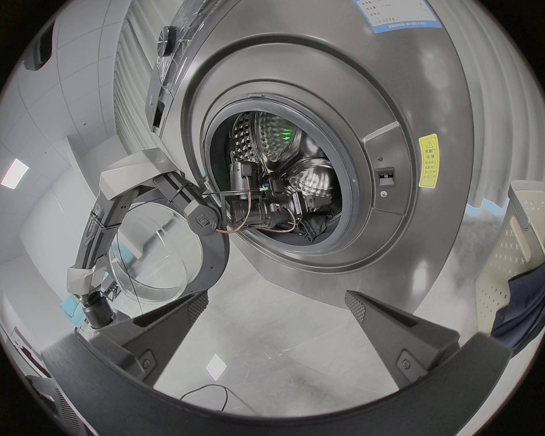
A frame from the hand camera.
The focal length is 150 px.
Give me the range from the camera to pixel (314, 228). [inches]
Around 12.1 in.
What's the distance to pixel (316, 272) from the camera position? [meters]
Roughly 0.348 m.
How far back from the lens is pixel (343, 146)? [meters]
Pixel (343, 146) sits about 0.143 m away.
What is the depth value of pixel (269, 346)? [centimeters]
43.4 cm, roughly.
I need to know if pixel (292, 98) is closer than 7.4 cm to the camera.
No.
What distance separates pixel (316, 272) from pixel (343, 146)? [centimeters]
Approximately 30.0 cm.
